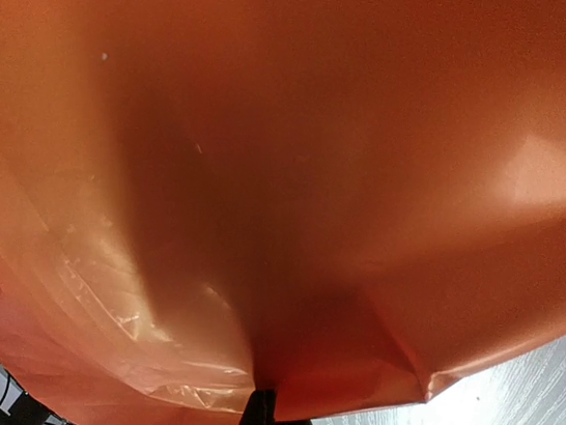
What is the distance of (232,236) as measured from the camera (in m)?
0.078

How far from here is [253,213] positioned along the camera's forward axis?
0.074 m

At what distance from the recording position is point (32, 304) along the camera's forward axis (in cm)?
12.0

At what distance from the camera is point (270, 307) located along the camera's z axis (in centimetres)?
8.5

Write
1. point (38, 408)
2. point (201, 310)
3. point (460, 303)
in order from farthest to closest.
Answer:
point (38, 408), point (201, 310), point (460, 303)

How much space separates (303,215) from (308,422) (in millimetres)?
48

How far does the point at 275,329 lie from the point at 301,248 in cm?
2.6

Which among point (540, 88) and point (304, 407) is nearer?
point (540, 88)

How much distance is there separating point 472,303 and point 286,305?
0.044 m

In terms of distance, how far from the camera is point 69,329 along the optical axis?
0.398 feet

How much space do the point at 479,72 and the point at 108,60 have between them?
6.9 centimetres

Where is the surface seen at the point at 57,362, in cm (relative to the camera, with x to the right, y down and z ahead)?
(-11.1, 7.3, 14.1)

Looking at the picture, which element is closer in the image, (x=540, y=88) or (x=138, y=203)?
(x=540, y=88)

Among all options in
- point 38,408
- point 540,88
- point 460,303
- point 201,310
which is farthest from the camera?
point 38,408

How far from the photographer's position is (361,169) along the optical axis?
6.4 cm

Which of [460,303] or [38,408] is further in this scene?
[38,408]

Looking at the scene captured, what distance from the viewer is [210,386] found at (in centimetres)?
11.1

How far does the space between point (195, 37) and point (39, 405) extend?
0.641 m

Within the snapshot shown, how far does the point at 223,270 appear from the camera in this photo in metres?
0.084

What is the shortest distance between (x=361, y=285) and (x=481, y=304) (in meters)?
0.028

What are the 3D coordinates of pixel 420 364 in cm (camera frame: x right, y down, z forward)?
(3.5, 3.8, 7.9)

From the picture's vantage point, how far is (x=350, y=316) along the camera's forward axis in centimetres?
8.0

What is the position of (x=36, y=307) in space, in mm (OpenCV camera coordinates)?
(-102, 39, 120)
